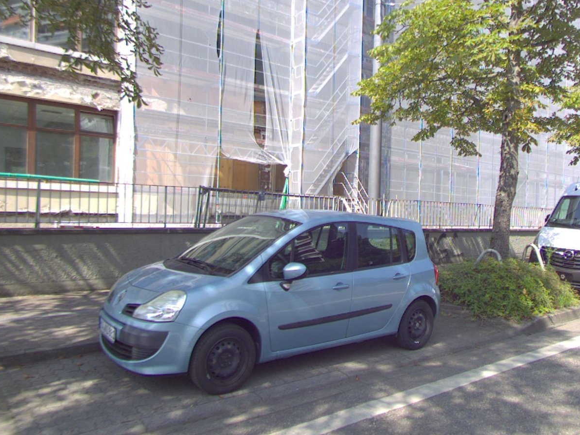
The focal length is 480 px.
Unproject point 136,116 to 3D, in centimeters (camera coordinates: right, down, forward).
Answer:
(-546, -350, 1768)

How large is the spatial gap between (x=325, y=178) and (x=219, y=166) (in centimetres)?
441

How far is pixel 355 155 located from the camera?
20.8m

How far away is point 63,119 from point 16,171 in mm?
3459

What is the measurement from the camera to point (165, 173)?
16.5 meters

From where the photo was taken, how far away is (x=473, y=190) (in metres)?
26.8

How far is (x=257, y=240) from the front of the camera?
15.1 feet

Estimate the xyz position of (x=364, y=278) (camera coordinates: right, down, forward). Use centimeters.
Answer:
(79, 62, 514)

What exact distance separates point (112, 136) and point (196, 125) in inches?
125

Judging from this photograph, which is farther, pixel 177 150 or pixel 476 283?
pixel 177 150

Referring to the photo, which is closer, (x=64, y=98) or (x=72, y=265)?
(x=72, y=265)

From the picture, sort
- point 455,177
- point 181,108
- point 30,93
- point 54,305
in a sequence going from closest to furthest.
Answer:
point 54,305 < point 30,93 < point 181,108 < point 455,177

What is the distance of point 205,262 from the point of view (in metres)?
4.78

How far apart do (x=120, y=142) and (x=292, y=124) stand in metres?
7.55

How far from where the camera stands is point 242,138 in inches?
718

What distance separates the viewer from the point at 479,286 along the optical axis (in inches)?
303

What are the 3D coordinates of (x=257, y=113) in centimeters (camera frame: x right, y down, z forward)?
(-121, -381, 1850)

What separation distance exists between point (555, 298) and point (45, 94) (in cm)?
1543

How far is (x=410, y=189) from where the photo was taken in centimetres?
2372

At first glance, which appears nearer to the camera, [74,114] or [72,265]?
[72,265]

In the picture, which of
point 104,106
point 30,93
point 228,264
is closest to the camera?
point 228,264

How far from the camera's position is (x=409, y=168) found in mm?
23508

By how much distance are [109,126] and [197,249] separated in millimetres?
13630
